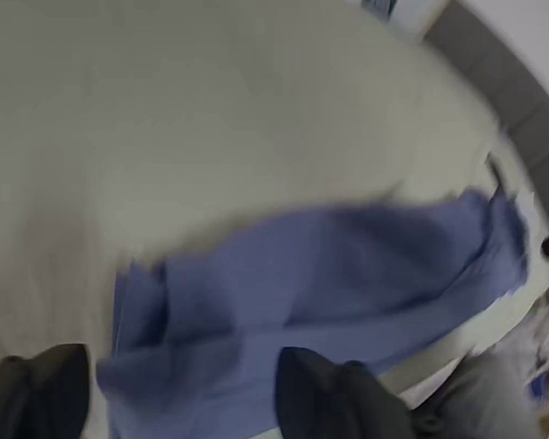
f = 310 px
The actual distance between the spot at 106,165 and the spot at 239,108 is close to 169 millimeters.
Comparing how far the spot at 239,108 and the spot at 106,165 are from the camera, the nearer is the spot at 106,165.
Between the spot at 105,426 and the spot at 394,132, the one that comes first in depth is the spot at 105,426.
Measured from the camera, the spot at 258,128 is 327 millimeters away.
